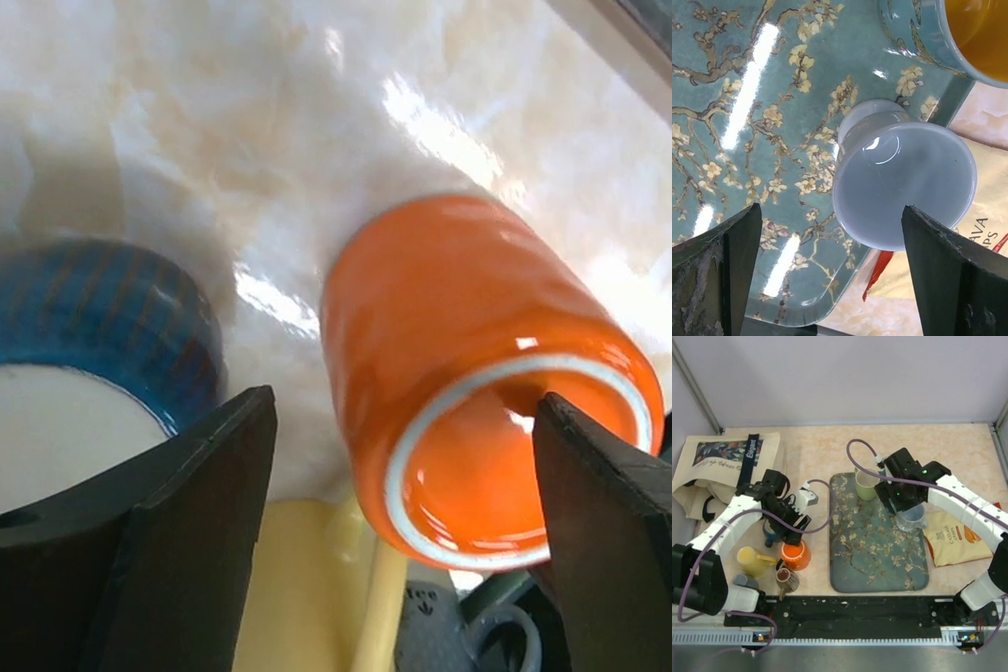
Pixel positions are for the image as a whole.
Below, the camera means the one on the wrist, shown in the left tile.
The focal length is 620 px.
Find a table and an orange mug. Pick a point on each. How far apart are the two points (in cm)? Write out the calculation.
Table: at (209, 72), depth: about 17.4 cm
Orange mug: at (453, 316), depth: about 14.2 cm
Offset across the image: about 9.6 cm
Depth offset = 17.4 - 14.2 = 3.2 cm
Straight-line distance = sqrt(offset across the image^2 + depth offset^2) = sqrt(9.6^2 + 3.2^2) = 10.1 cm
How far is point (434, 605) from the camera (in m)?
0.290
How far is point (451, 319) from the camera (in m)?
0.142
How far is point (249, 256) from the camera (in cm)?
20.3
